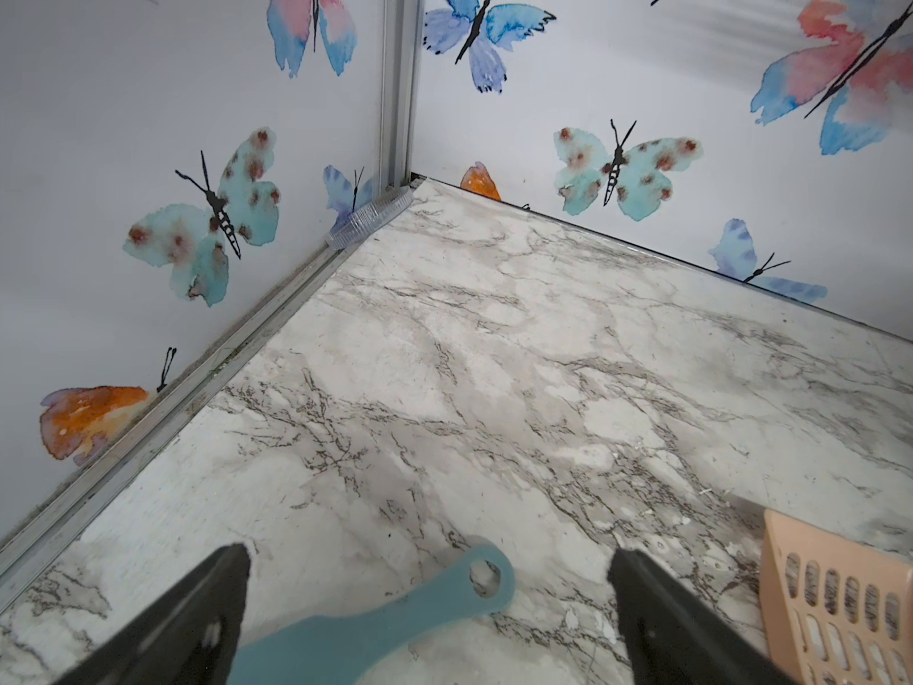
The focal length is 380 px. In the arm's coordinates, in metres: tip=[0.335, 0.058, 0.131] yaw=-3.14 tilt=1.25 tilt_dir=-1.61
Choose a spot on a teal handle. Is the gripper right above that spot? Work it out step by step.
Teal handle: at (351, 640)
Where the gripper would land: (395, 657)
Offset right in the picture ≈ -0.022 m
Offset up in the picture ≈ 0.005 m
Picture right, in the arm's axes = (cos(yaw), sin(yaw)) = (cos(-3.14), sin(-3.14)) = (-1.000, -0.002)
Picture up, in the arm's axes = (-sin(yaw), cos(yaw)) = (0.002, -1.000)
Move = offset right × picture right + offset up × picture up = -0.022 × (-1.000, -0.002) + 0.005 × (0.002, -1.000) = (0.022, -0.005) m
Goal = tip + move = (0.335, 0.058) + (0.022, -0.005) = (0.357, 0.053) m
Length of the move = √(0.022² + (-0.005)²) = 0.023 m
Lined up (within 0.02 m)? 0.023 ≥ 0.02, so no
